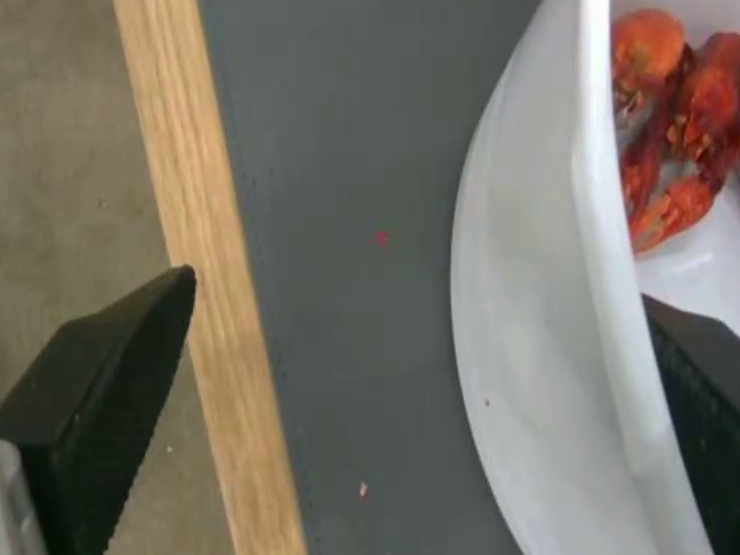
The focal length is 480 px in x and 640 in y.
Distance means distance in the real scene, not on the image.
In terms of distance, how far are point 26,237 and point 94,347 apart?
94.1 centimetres

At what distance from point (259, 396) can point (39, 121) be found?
3.148 feet

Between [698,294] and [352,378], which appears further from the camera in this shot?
[698,294]

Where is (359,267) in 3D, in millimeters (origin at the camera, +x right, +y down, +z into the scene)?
(-4, -3, 165)

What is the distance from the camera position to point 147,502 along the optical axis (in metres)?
0.829

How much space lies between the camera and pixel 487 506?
16.5 centimetres

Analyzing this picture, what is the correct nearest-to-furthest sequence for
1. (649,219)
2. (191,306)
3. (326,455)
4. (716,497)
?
(716,497), (191,306), (326,455), (649,219)

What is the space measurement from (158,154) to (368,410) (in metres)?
0.094

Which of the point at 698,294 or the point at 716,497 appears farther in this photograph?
the point at 698,294

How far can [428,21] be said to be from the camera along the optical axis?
0.191 meters

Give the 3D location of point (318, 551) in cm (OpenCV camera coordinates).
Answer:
(-1.6, 6.3, 14.5)

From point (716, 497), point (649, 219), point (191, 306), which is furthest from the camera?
point (649, 219)

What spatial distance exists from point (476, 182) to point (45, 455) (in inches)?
5.06

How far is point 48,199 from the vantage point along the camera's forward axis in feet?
2.792

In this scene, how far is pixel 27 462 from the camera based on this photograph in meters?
0.069

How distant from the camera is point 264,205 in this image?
159mm

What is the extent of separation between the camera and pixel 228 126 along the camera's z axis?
160 mm

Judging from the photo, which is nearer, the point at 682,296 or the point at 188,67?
the point at 188,67

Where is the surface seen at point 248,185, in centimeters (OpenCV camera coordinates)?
(-4.0, -2.3, 15.8)

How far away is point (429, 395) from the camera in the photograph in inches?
6.49

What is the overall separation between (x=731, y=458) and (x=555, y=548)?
66 millimetres

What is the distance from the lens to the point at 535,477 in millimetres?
137
